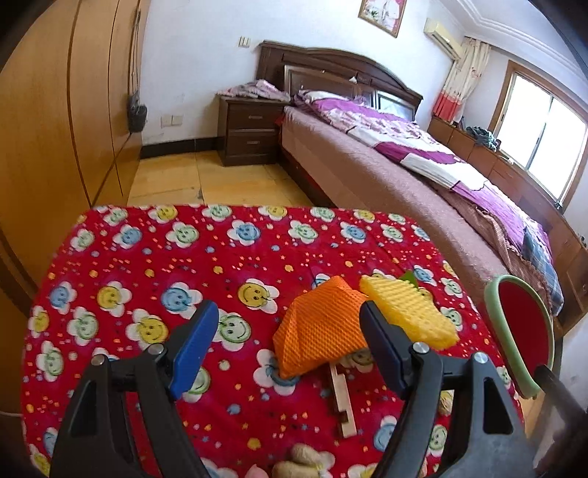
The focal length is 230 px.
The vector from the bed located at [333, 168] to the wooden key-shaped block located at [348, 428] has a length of 43.7 in.
